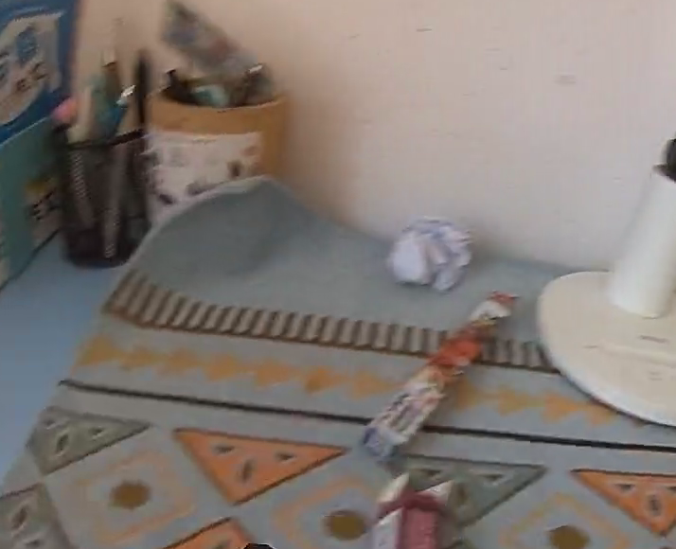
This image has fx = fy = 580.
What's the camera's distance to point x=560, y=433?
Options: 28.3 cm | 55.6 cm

28.3 cm

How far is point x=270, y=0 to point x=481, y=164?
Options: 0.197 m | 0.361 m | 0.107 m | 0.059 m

0.197 m

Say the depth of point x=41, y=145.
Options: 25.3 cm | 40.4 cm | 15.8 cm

40.4 cm

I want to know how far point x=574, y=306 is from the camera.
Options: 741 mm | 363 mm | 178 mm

363 mm

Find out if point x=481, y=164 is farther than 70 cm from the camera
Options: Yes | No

No

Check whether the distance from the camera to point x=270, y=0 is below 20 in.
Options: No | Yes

Yes

